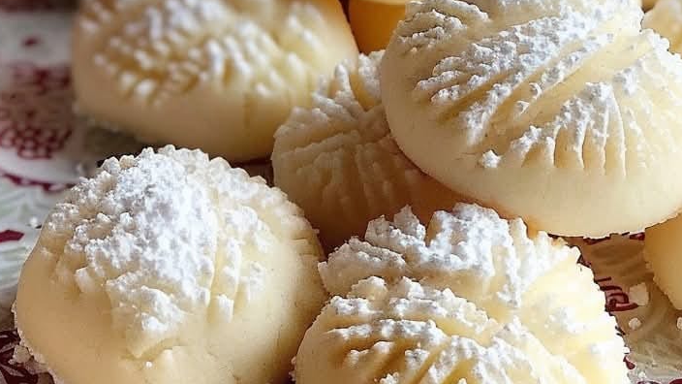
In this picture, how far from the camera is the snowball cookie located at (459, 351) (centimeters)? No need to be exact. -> 30 cm
